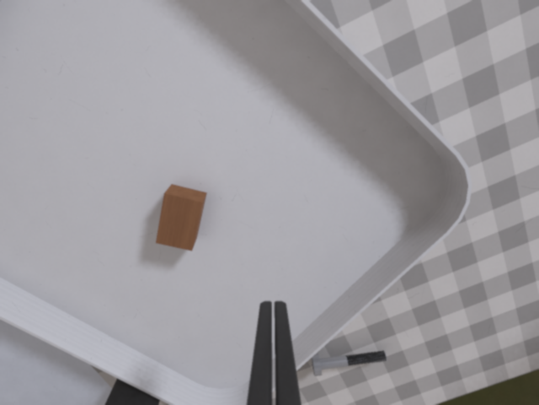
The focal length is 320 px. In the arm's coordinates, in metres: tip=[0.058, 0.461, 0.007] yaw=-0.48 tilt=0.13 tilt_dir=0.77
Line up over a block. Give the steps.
Block: at (180, 217)
Going straight down, the gripper lands at: (267, 218)
Offset right in the image ~ -0.050 m
Offset up in the image ~ 0.010 m
Image right, in the arm's axes = (cos(yaw), sin(yaw)) = (cos(-0.48), sin(-0.48)) = (0.887, -0.462)
Image up, in the arm's axes = (-sin(yaw), cos(yaw)) = (0.462, 0.887)
Move = offset right * image right + offset up * image up = -0.050 * (0.887, -0.462) + 0.010 * (0.462, 0.887) = (-0.040, 0.032) m
Target = tip + move = (0.058, 0.461) + (-0.040, 0.032) = (0.018, 0.493) m
Length of the move = sqrt((-0.040)**2 + 0.032**2) = 0.051 m
Lined up already (within 0.02 m)? 0.051 >= 0.02, so no
